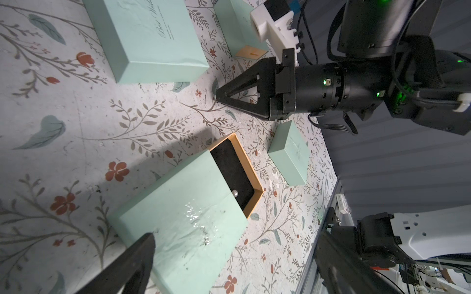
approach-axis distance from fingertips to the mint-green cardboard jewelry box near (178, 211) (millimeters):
33
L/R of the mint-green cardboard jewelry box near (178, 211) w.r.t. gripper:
left
